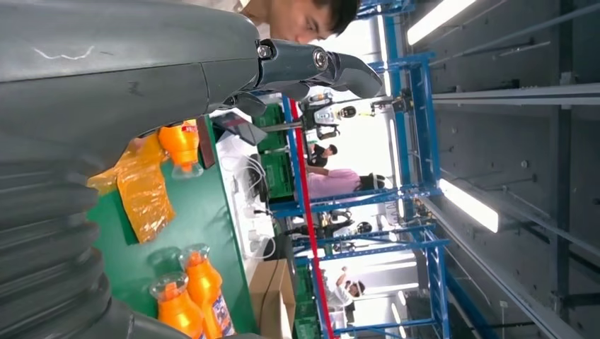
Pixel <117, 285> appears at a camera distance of 44.3 cm.
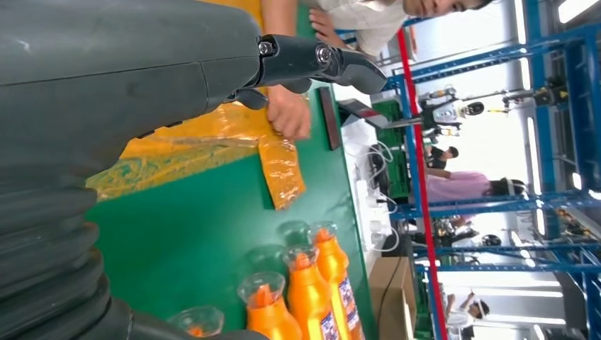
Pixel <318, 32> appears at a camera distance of 79.0 cm.
